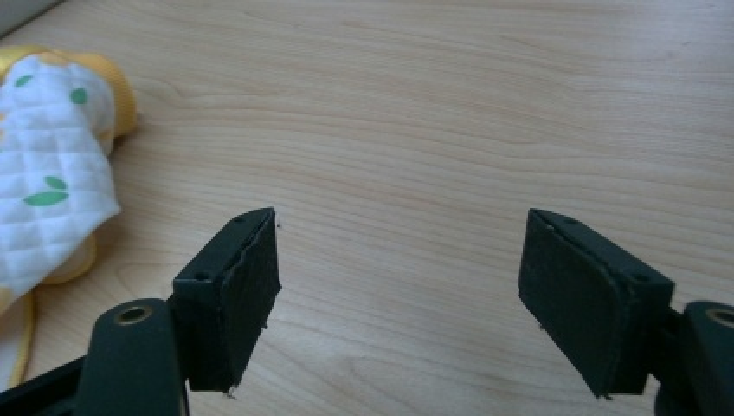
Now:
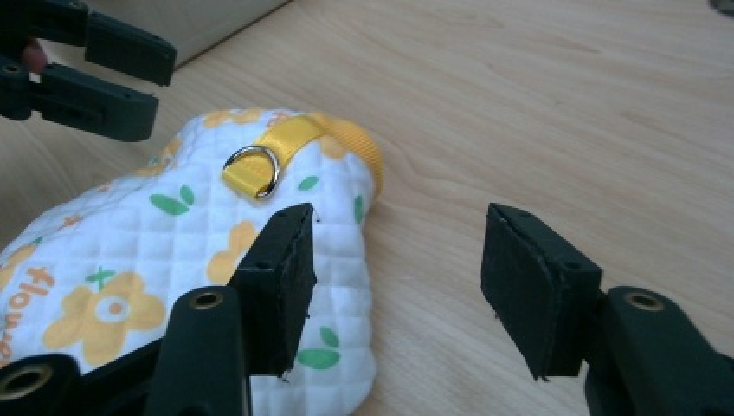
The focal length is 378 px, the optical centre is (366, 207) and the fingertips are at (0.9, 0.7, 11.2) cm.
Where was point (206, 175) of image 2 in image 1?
out of view
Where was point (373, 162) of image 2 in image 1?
[115, 81]
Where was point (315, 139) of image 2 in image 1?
[34, 54]
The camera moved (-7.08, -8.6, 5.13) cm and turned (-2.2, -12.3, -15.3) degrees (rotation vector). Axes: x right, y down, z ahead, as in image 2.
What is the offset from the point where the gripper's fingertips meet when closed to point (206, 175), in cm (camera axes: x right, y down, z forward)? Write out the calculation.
In image 1: out of view, so can't triangulate
Depth ~ 14.5 cm
Right of the camera = (x - centre x) * depth / focal length = (206 - 366) * 14.5 / 378 = -6.1 cm
Down from the camera = (y - centre y) * depth / focal length = (175 - 207) * 14.5 / 378 = -1.2 cm
Offset = (right, down, depth) - fingertips = (-6.1, -1.2, 14.5) - (0.9, 0.7, 11.2) = (-7.0, -1.9, 3.3) cm
Between the fingers? no
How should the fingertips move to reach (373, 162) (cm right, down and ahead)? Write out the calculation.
In image 1: (115, 81)
Lens distortion: small
With the camera's turn undone = (115, 81) rotated by (2.2, 12.3, 15.3) degrees = (254, 31)
Shift in y = 31 - 162 = -131 px
Pixels from centre = 31 - 207 = -176 px
Depth = (focal length * move down - pixels from centre * move ahead) / shift = (378 * (-8.6) - (-176) * 5.13) / (-131) = (-3250.8 - (-902.88)) / (-131) = -2347.92 / (-131) = 17.9 cm
Right of the camera = (x - centre x) * depth / focal length = (373 - 366) * 17.9 / 378 = 0.3 cm
Down from the camera = (y - centre y) * depth / focal length = (162 - 207) * 17.9 / 378 = -2.1 cm
Offset = (right, down, depth) - fingertips = (0.3, -2.1, 17.9) - (0.9, 0.7, 11.2) = (-0.6, -2.8, 6.7) cm
Between the fingers? no
